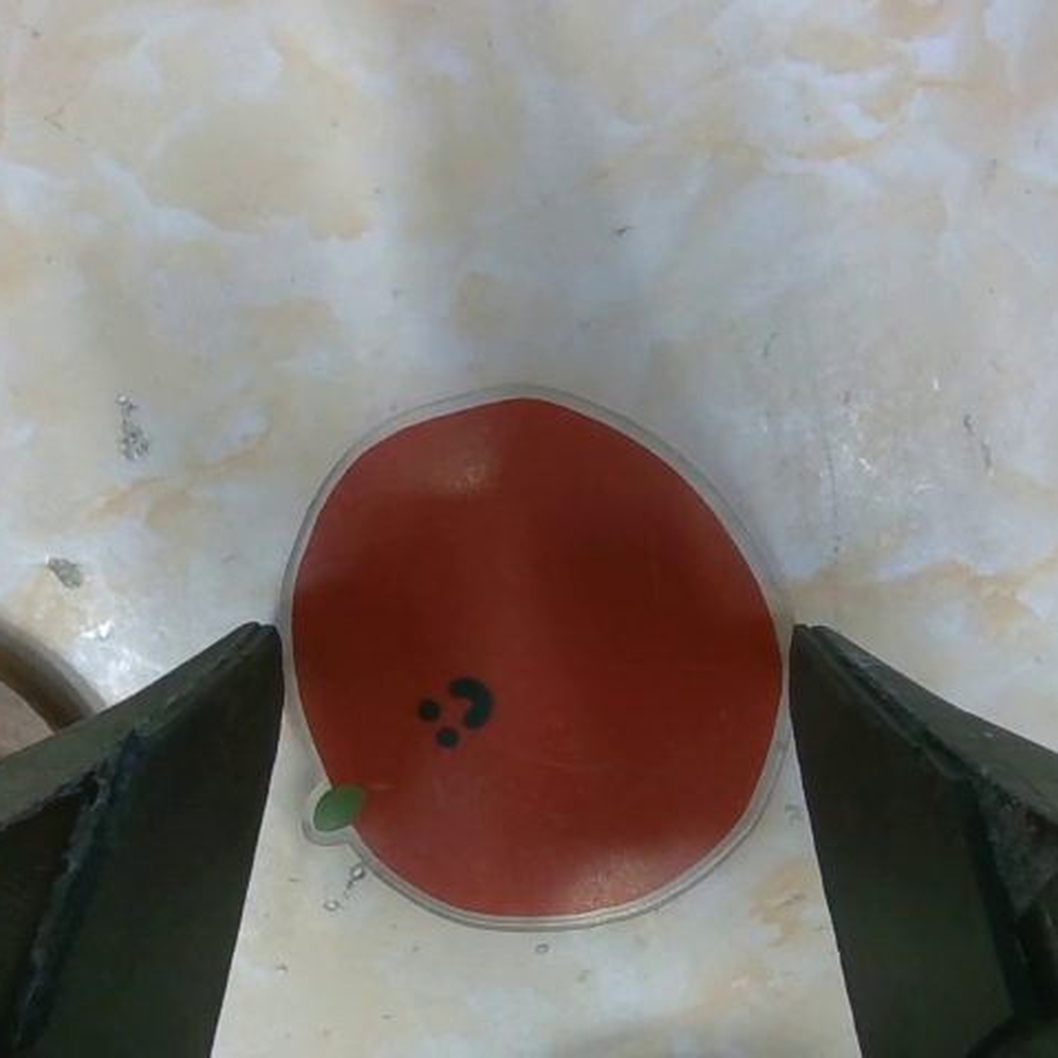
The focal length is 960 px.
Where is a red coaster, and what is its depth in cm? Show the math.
Pixel: (536, 622)
Edge pixels: (507, 395), (568, 925)
Size in the image = sqrt((568 - 507)^2 + (925 - 395)^2) = 533 px
True size: about 8.8 cm
Depth = focal length * true size / size in the image = 960 * 8.8 / 533 = 15.8 cm
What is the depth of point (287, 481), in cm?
15.0
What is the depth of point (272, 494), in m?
0.15
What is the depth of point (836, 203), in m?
0.14
